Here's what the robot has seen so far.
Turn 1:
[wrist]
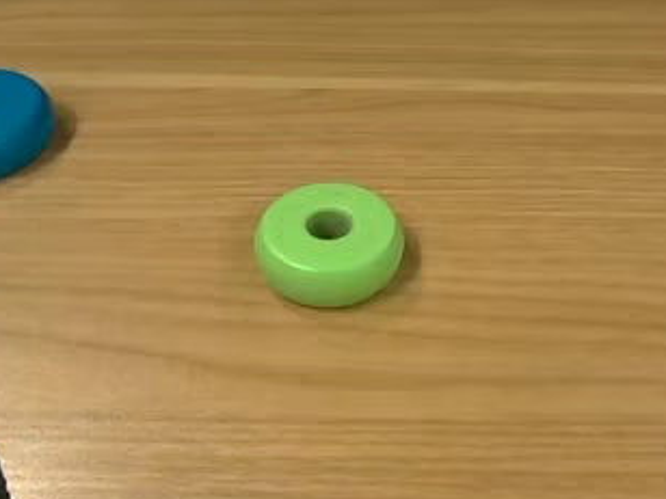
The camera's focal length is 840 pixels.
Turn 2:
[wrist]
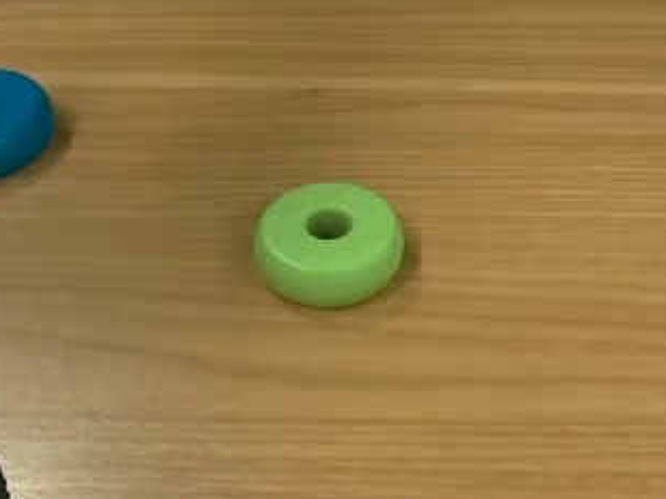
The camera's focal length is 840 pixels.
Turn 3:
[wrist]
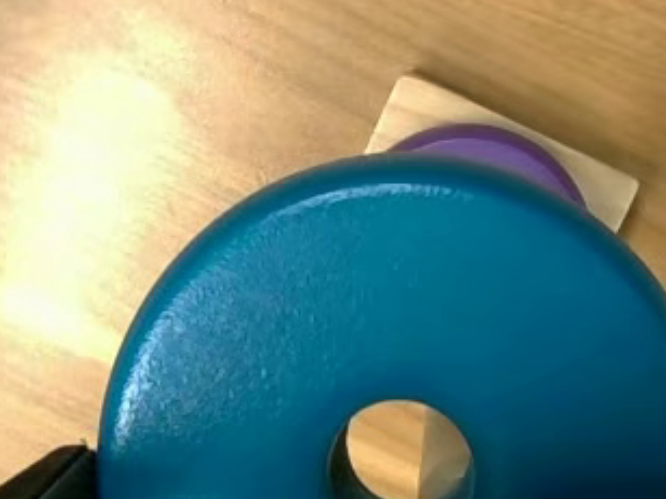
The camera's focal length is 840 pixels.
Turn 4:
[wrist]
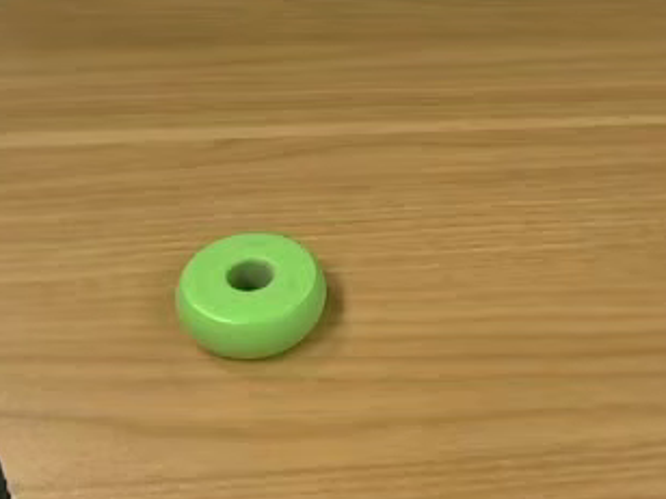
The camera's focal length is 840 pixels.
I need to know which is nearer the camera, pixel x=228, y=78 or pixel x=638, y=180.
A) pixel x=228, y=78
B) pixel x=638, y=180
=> B
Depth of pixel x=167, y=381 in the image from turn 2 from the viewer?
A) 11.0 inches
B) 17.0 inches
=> A
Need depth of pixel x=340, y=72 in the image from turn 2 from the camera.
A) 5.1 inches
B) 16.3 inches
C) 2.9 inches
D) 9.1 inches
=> B
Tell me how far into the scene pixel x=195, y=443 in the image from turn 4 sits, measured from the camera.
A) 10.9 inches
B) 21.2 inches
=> A
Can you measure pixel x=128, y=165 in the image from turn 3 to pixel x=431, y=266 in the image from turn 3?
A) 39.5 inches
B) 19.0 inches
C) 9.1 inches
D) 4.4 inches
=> C
